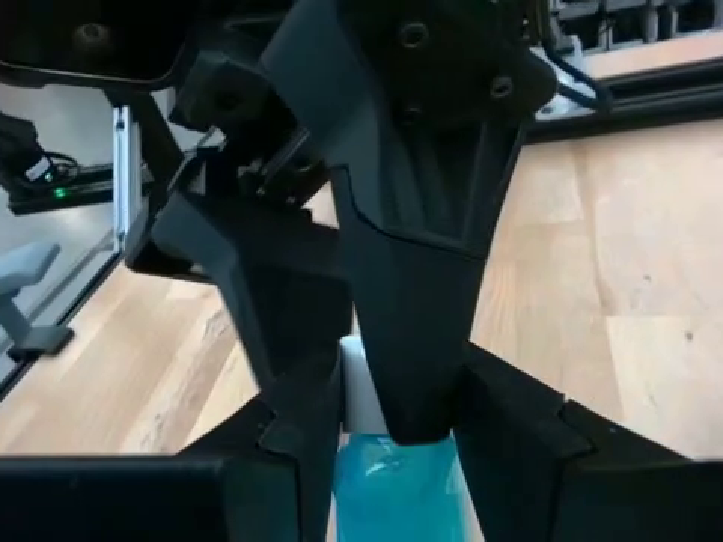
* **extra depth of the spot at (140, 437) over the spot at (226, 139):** 16.0 cm
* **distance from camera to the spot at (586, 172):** 38.6 cm
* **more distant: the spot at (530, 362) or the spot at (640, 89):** the spot at (640, 89)
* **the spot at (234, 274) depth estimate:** 12.0 cm
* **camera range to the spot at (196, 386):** 31.7 cm
